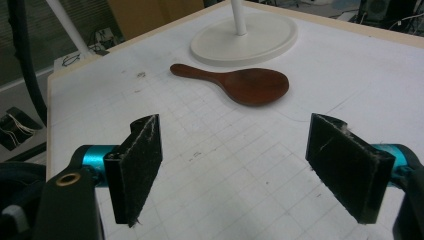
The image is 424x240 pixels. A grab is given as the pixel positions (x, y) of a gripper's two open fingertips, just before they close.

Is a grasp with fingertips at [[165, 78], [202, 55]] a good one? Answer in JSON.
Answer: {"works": false, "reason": "off_balance"}

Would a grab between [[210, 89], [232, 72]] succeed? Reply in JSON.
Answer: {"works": true}

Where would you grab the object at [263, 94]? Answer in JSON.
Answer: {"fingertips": [[204, 93], [240, 68]]}

